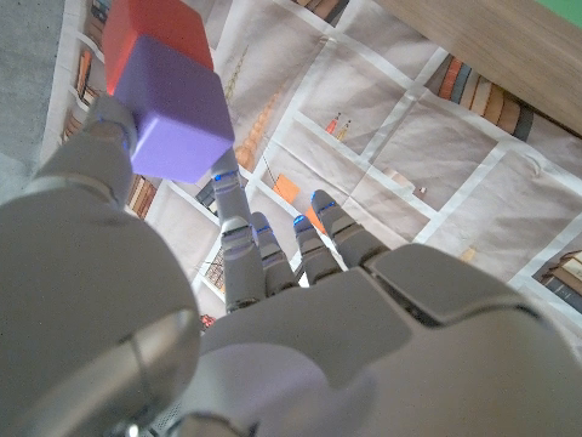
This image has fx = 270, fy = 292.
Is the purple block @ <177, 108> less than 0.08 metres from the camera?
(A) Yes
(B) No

B

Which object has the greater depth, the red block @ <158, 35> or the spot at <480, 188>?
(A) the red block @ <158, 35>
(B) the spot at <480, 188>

B

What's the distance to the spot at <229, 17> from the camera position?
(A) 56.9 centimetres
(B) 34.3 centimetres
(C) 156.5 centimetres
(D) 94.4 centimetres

A

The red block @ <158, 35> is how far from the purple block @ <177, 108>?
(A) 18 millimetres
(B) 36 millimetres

B

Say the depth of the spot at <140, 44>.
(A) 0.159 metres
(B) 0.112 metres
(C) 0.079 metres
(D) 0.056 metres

B

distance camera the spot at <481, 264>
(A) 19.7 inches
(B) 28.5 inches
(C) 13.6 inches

A

